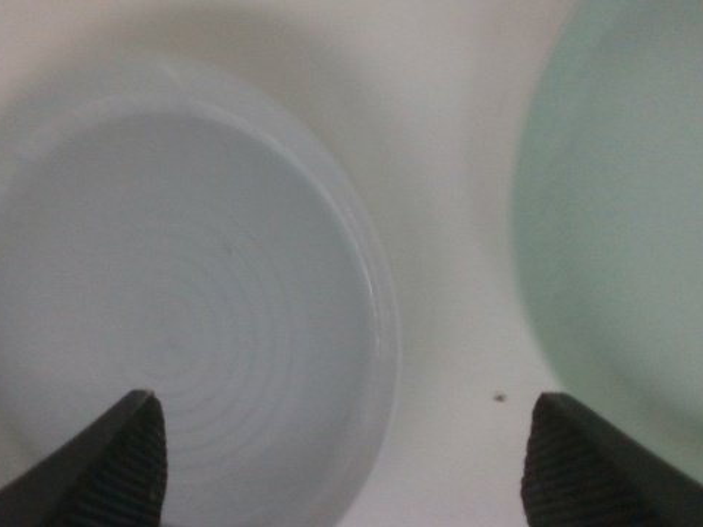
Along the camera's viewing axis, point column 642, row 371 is 9.3 inches out.
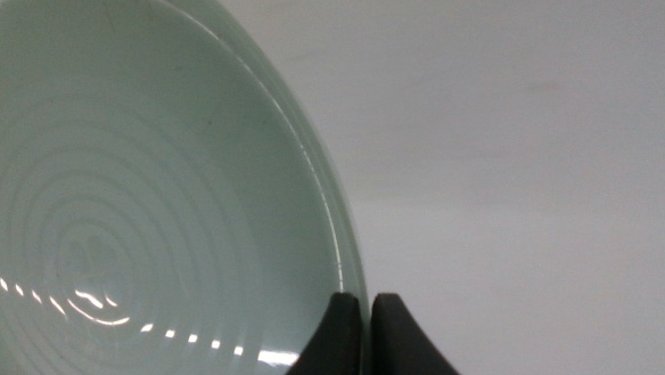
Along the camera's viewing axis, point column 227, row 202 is 5.4 inches out.
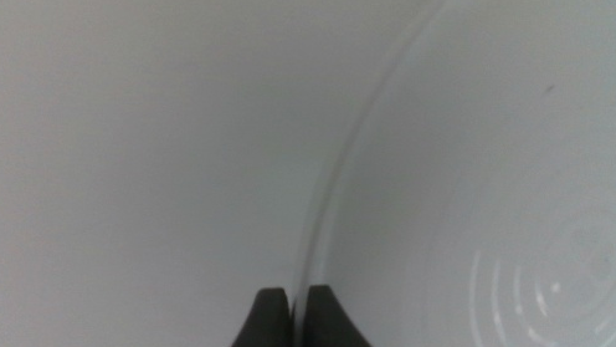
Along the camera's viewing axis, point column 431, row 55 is 5.8 inches out.
